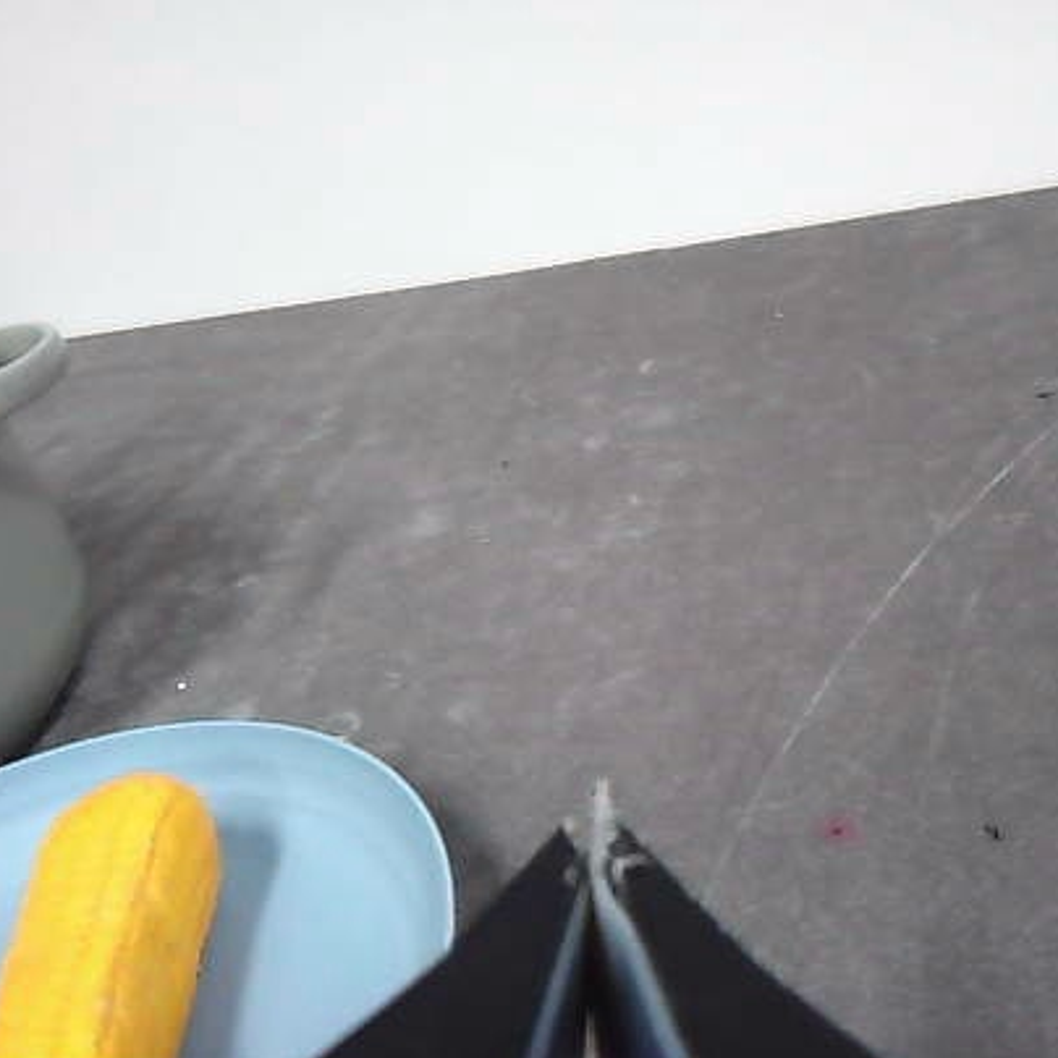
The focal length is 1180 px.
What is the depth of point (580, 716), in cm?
36.0
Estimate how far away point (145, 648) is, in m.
0.45
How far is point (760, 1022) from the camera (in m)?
0.09
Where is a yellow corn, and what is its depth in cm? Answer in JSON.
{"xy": [121, 891], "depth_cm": 26.9}
